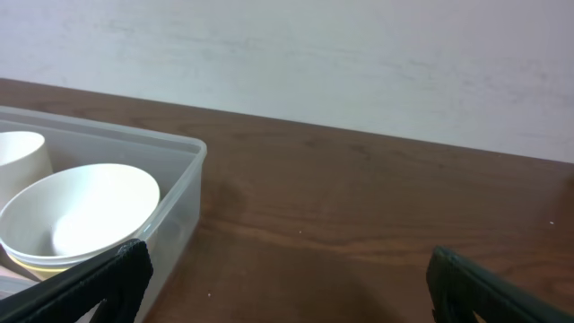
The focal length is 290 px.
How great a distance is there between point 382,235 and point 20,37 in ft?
2.56

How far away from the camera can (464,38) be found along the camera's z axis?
47.6cm

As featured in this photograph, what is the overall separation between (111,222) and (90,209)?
0.03 meters

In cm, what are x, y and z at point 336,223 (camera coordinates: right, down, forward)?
(6.4, 7.8, 35.6)

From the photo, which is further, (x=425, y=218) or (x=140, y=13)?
(x=140, y=13)

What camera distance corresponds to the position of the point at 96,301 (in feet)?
0.23

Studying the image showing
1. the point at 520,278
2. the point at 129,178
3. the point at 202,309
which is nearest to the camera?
the point at 202,309

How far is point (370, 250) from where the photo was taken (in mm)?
324

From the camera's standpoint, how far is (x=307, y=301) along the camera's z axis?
264mm

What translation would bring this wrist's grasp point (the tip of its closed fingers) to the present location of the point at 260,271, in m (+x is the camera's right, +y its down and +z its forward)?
(-0.023, 0.075, 0.191)

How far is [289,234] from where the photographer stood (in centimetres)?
33.3

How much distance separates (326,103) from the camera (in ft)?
1.86

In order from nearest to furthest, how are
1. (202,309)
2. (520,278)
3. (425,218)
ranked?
(202,309) < (520,278) < (425,218)

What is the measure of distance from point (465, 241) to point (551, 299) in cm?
8.7

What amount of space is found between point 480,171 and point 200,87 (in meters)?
0.55

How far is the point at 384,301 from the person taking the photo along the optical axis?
27.1 cm

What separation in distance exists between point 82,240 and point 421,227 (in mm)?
370

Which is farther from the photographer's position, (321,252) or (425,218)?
(425,218)

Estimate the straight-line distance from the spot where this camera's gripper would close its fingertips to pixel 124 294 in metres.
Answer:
0.05

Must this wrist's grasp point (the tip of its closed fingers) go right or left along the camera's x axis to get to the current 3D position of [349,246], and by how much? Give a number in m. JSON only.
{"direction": "right", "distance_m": 0.073}

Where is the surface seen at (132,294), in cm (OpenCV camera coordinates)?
(-4.6, 4.0, 8.7)

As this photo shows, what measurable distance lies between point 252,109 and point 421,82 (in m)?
0.33

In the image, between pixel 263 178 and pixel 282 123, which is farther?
pixel 282 123

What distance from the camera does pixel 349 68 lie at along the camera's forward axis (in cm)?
52.9

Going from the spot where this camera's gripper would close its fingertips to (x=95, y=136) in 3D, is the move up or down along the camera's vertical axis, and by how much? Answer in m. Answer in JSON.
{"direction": "up", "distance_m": 0.060}

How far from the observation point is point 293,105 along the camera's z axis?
0.58 metres

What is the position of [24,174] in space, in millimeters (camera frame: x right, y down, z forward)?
(-235, 13, 261)
